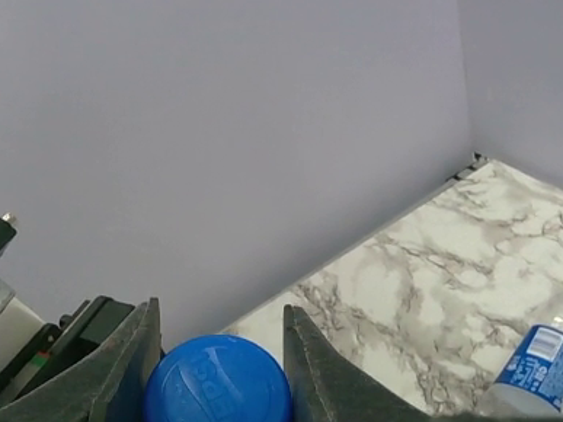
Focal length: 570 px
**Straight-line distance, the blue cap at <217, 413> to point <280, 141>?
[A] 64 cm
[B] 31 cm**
[A] 64 cm

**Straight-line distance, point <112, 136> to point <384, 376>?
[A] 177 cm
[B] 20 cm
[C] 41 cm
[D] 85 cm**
[C] 41 cm

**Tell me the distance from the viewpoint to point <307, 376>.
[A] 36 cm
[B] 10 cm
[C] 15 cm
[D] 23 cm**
[B] 10 cm

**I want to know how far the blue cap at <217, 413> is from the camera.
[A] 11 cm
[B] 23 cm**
[A] 11 cm

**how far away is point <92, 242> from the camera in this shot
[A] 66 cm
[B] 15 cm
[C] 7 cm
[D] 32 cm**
[A] 66 cm

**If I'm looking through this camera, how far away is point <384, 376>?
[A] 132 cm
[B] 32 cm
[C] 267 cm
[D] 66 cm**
[D] 66 cm

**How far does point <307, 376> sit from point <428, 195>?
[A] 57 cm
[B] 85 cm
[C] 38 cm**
[B] 85 cm

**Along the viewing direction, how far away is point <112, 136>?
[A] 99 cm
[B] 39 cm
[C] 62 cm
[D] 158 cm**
[C] 62 cm

